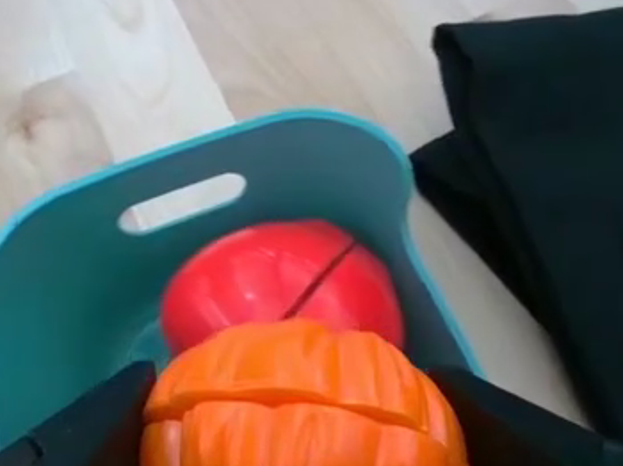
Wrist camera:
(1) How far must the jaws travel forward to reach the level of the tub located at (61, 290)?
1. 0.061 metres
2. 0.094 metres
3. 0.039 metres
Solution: 3. 0.039 metres
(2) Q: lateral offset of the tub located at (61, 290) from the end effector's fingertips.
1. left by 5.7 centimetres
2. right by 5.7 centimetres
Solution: 1. left by 5.7 centimetres
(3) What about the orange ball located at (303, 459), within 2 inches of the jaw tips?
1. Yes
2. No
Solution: 1. Yes
